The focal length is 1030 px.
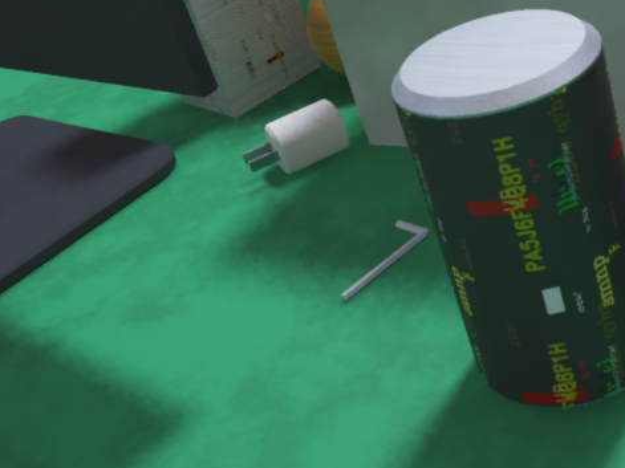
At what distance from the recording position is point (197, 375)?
43.5 centimetres

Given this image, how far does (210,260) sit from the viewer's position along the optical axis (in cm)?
51.2

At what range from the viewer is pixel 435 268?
444 mm

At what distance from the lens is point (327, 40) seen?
0.609 metres

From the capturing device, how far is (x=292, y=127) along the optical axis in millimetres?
550

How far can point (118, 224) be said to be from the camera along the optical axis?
0.579 meters

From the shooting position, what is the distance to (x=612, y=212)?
1.031 ft

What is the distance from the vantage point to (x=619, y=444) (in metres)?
0.330

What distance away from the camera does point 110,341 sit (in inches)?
18.88
